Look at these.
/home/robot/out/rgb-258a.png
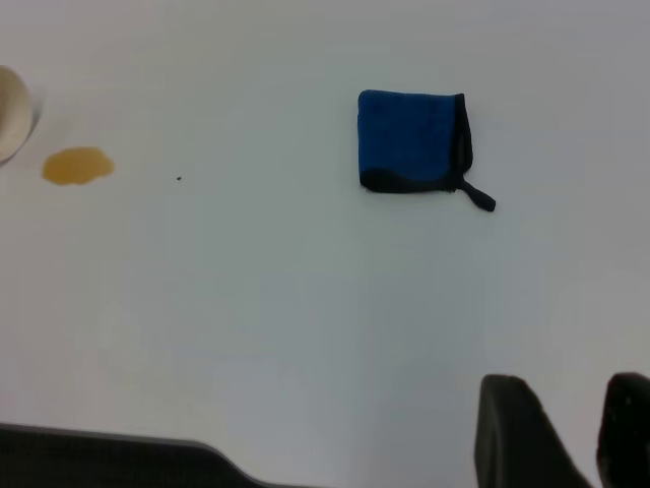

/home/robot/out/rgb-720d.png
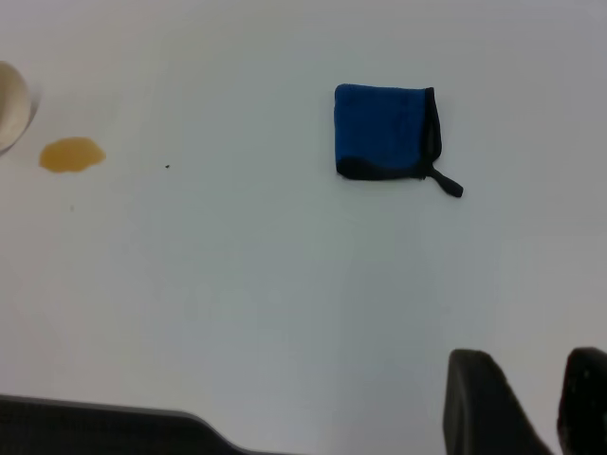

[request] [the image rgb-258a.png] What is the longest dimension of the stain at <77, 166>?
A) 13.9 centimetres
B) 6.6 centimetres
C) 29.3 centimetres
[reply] B
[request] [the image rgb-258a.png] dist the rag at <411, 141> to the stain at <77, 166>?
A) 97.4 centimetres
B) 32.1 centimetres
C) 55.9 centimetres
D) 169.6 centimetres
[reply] B
